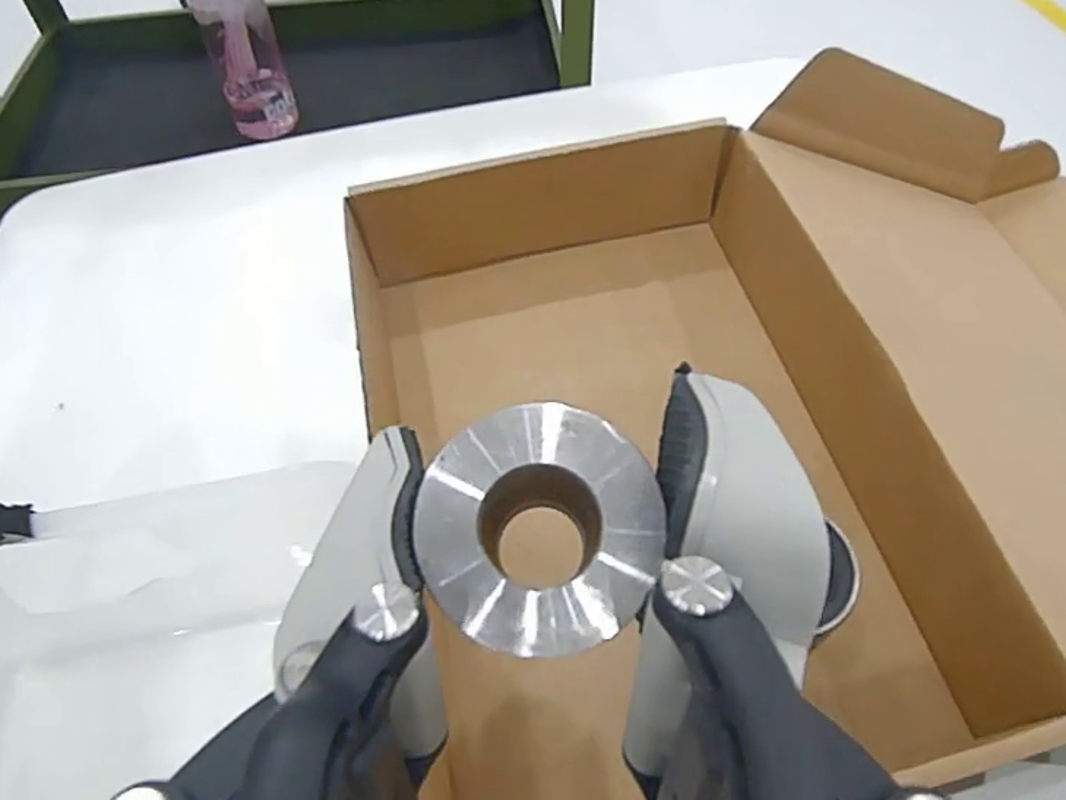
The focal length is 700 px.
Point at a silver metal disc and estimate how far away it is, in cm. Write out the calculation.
Location: (560, 458)
Endpoints: (539, 402), (539, 657)
Size in the image = 657 - 402 = 255 px
Real size ≈ 4.0 cm
Distance = focal length × real size / size in the image = 700 × 4.0 / 255 = 11.0 cm
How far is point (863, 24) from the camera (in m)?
1.75
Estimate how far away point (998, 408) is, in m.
0.29
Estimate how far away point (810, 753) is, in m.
0.07
